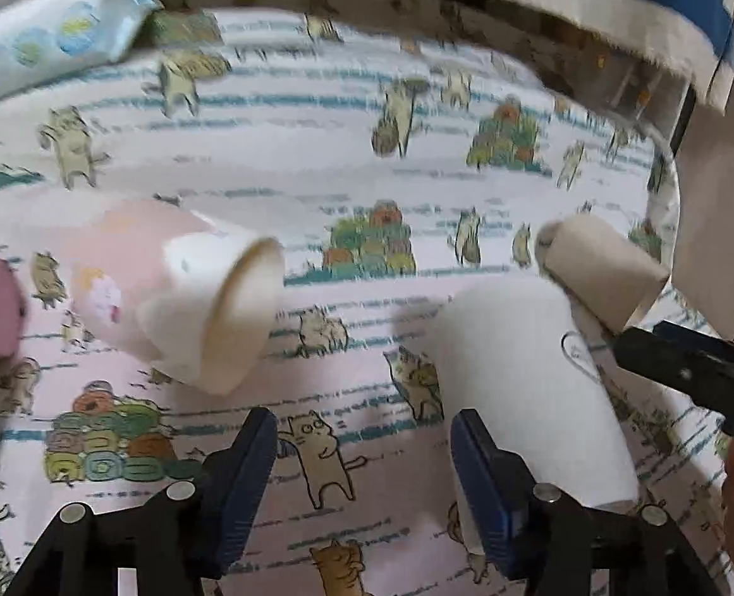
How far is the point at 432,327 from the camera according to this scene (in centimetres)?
26.1

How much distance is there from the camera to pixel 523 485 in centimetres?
7.6

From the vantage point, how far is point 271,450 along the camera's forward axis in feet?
0.328

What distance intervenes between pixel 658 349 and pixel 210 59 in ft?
0.833

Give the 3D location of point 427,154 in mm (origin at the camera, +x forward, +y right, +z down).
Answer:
(257, 42, -101)

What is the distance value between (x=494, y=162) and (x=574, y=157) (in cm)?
10.5

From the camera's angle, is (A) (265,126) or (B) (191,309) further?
(A) (265,126)

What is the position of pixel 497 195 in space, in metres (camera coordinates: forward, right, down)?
(0.312, 0.111, -0.088)

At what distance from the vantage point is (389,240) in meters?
0.300

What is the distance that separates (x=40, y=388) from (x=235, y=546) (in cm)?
19.0

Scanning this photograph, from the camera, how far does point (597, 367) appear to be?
255mm

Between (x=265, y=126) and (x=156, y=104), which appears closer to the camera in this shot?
(x=156, y=104)

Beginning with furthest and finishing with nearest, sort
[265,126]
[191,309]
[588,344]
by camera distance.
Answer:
1. [588,344]
2. [265,126]
3. [191,309]

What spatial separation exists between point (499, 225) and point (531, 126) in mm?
96

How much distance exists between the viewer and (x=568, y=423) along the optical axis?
0.394ft

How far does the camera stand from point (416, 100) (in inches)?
8.90

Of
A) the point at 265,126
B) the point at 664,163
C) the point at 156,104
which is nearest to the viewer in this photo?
the point at 156,104

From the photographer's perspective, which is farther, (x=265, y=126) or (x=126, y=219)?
(x=265, y=126)

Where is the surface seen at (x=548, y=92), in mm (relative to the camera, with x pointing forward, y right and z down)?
(282, 160, -183)

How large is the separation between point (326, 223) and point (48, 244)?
0.194 meters

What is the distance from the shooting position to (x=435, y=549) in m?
0.147

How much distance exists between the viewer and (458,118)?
246mm

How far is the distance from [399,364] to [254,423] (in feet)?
0.465
